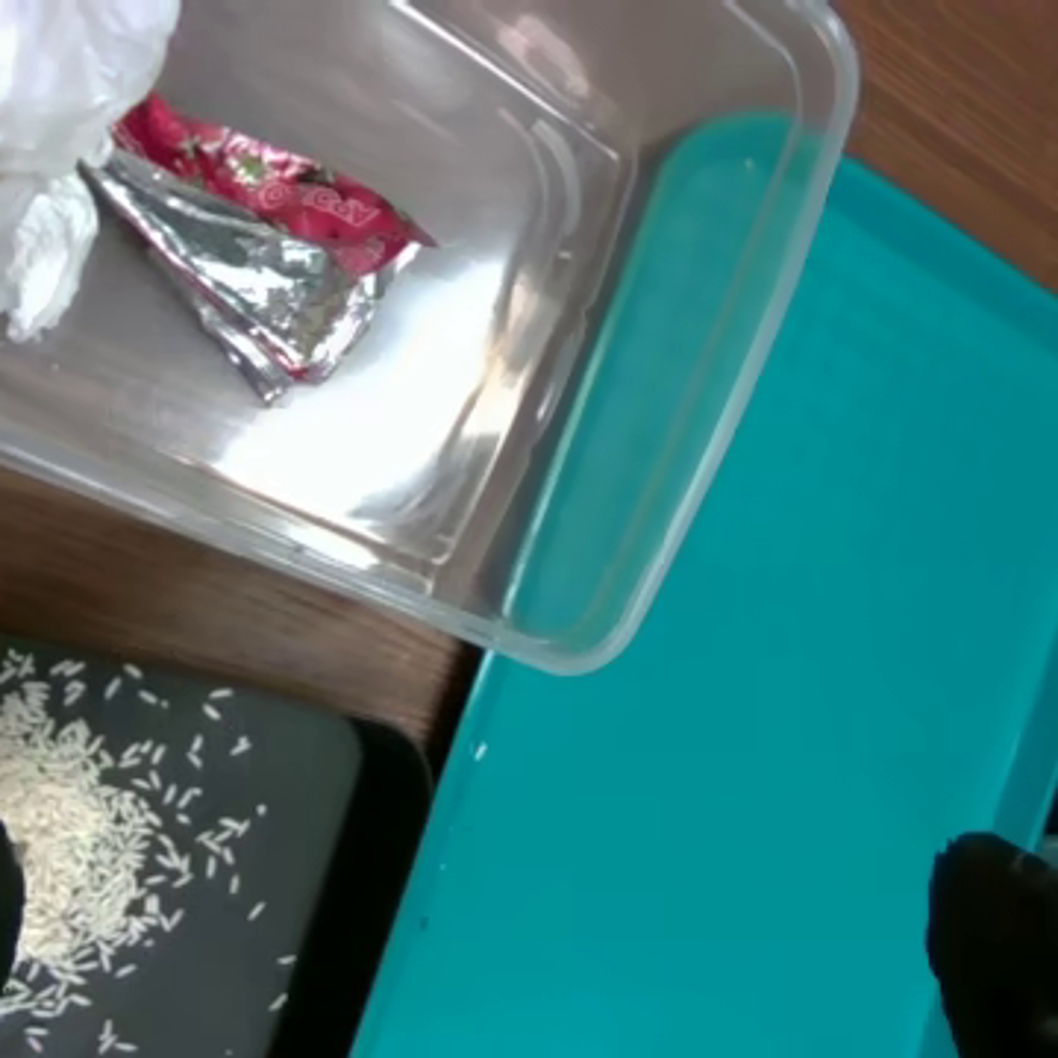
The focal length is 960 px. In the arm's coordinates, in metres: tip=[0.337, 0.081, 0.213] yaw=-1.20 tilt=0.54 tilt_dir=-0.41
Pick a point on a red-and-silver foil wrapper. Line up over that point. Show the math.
Red-and-silver foil wrapper: at (213, 192)
Where the gripper would land: (196, 582)
Offset right in the picture ≈ 0.001 m
Offset up in the picture ≈ 0.110 m
Picture right, in the arm's axes = (cos(yaw), sin(yaw)) = (cos(-1.20), sin(-1.20)) = (0.362, -0.932)
Picture up, in the arm's axes = (-sin(yaw), cos(yaw)) = (0.932, 0.362)
Move = offset right × picture right + offset up × picture up = 0.001 × (0.362, -0.932) + 0.110 × (0.932, 0.362) = (0.103, 0.039) m
Target = tip + move = (0.337, 0.081) + (0.103, 0.039) = (0.440, 0.120) m
Distance to move = √(0.103² + 0.039²) = 0.110 m
Lined up before the move (within 0.02 m)? 0.110 ≥ 0.02, so no
